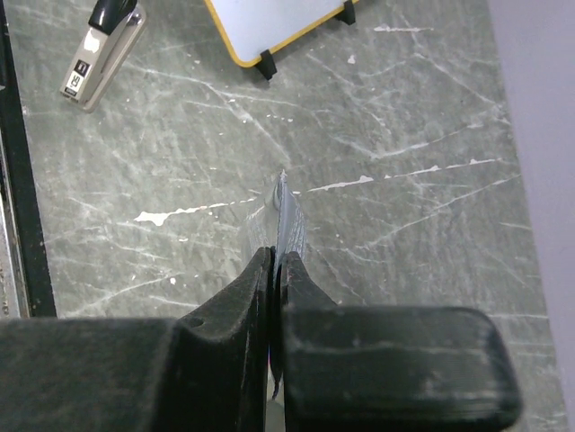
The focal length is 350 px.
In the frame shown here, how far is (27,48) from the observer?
41.9cm

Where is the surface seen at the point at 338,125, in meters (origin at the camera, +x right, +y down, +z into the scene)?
(0.063, -0.127, 0.510)

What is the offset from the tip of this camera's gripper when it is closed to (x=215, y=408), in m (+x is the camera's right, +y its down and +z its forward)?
(-0.008, 0.011, -0.099)

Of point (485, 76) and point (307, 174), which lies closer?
point (307, 174)

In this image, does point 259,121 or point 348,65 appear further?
point 348,65

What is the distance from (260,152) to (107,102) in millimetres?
201

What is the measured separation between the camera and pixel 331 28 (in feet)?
1.69

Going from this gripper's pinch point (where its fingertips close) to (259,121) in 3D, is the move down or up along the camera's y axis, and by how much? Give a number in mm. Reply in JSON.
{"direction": "up", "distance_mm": 141}

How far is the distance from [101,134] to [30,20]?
158mm

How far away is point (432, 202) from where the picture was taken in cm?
54.1

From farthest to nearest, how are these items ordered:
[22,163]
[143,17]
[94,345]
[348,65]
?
1. [348,65]
2. [143,17]
3. [22,163]
4. [94,345]

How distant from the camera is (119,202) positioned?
433mm

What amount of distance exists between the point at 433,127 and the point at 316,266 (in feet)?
0.94

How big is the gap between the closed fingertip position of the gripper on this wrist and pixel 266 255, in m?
0.02

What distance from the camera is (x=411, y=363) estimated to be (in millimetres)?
31

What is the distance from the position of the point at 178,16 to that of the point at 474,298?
1.946 ft

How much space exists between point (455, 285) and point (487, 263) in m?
0.07

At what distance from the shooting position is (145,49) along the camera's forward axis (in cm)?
45.1

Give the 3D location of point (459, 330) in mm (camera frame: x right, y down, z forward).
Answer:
(15, 11, 33)

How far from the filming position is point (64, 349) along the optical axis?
31 mm

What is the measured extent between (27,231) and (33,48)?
8.67 inches

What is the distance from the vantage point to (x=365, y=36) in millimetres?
529

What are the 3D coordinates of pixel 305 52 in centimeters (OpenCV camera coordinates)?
(1.5, -23.0, 50.4)

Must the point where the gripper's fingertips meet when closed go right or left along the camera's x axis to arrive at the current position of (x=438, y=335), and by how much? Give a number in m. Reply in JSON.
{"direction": "right", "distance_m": 0.016}

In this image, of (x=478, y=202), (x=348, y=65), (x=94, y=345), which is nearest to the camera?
(x=94, y=345)

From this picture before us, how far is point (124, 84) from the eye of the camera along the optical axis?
0.44 meters

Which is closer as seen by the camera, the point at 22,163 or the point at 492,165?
the point at 22,163
